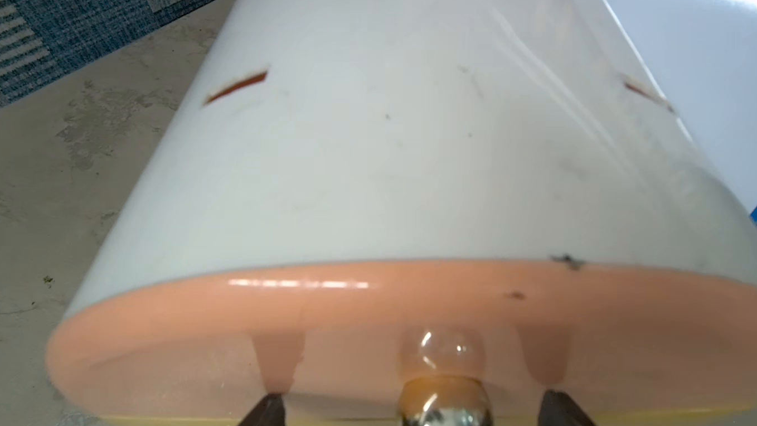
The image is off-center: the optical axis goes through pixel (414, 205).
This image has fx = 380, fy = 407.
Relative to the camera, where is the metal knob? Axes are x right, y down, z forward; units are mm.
(7, 41, 80)
